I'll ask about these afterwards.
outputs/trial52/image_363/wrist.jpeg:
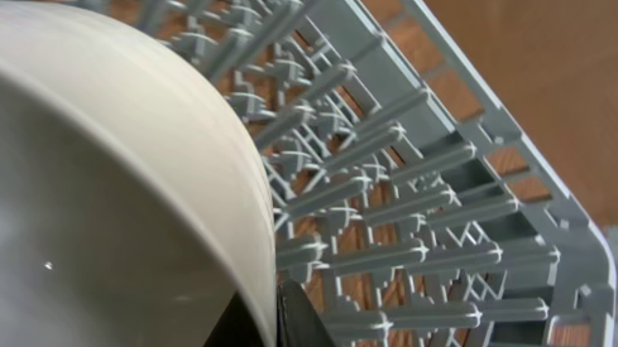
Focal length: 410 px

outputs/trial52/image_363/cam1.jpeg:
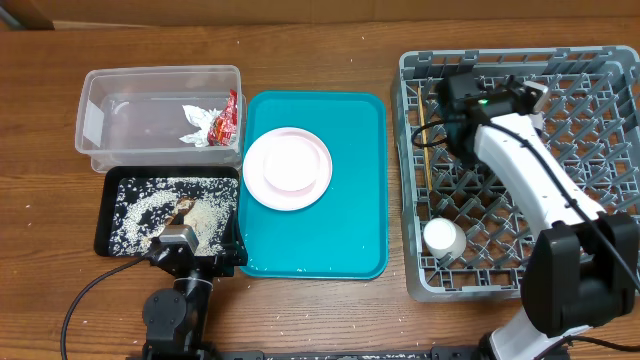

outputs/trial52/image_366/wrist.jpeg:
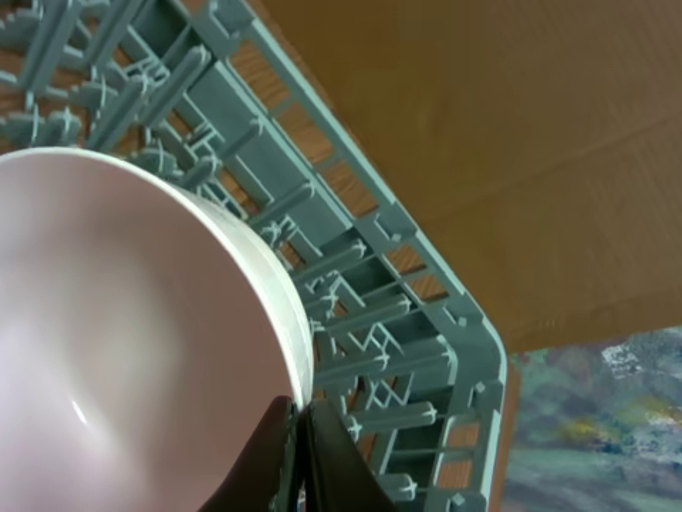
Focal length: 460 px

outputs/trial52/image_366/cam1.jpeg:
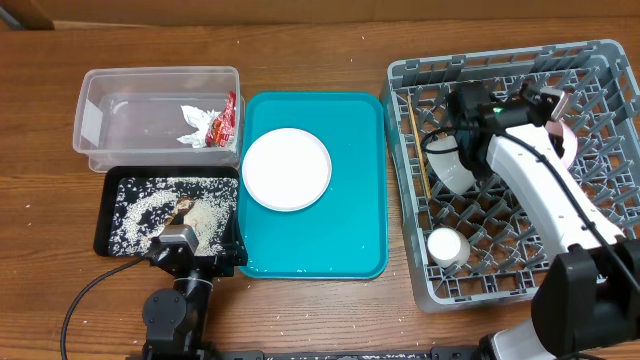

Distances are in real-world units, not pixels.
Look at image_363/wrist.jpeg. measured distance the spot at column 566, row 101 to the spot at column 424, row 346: 358 mm
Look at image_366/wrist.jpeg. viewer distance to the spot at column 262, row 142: 326 mm
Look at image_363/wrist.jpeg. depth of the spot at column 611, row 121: 480 mm
